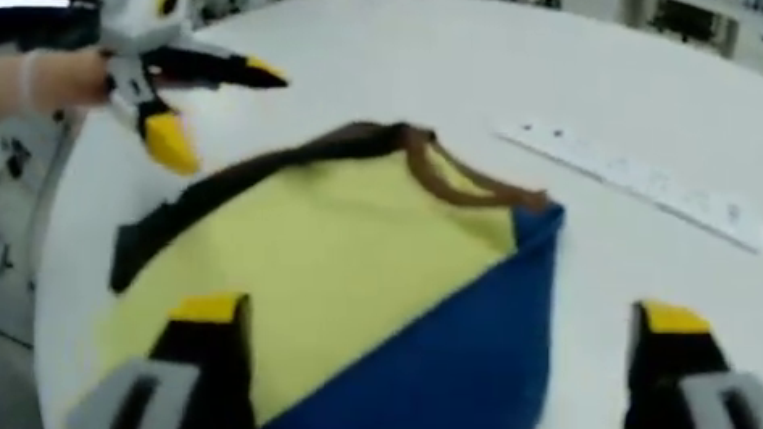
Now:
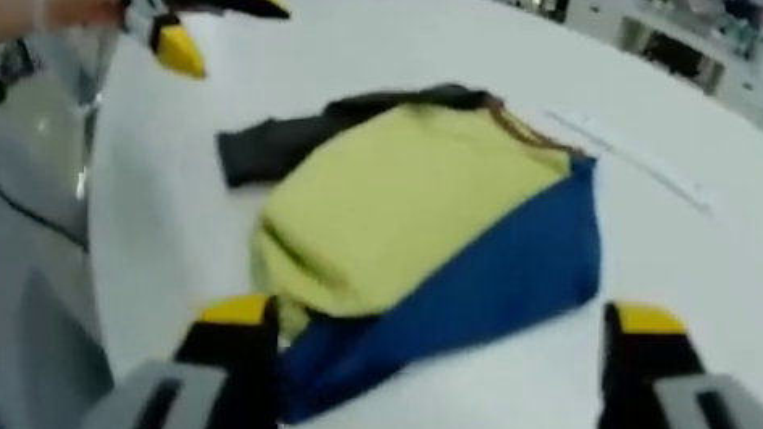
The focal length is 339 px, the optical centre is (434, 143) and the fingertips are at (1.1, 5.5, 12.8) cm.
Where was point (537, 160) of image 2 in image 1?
[467, 227]
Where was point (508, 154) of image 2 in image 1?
[426, 220]
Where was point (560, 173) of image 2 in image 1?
[499, 248]
